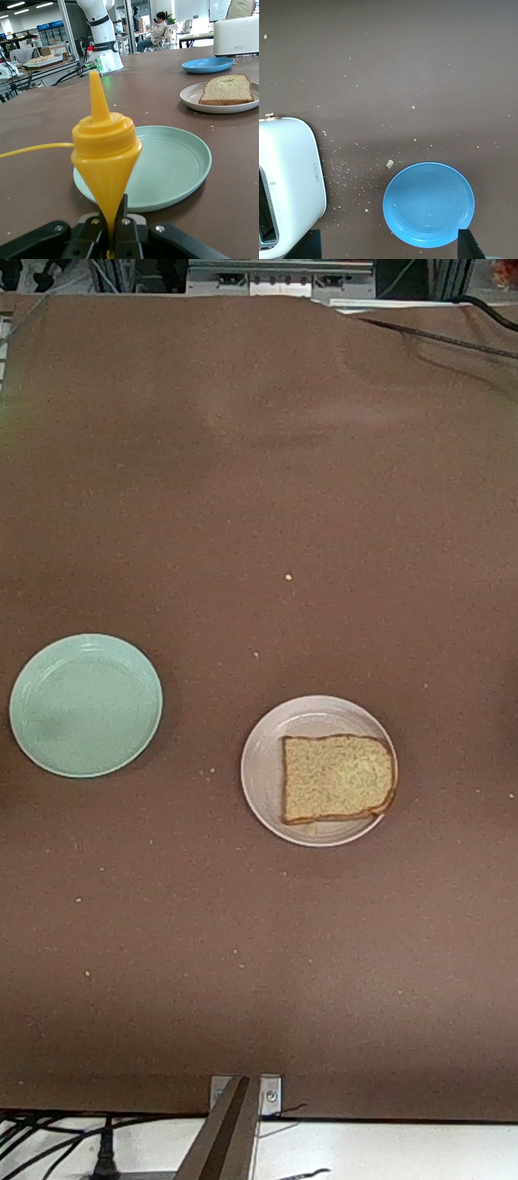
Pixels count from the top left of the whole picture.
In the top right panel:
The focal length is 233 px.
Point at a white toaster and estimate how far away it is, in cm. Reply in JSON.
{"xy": [288, 156], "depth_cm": 37.7}
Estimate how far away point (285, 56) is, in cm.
47.2
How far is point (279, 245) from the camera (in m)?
0.37
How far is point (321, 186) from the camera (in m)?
0.49
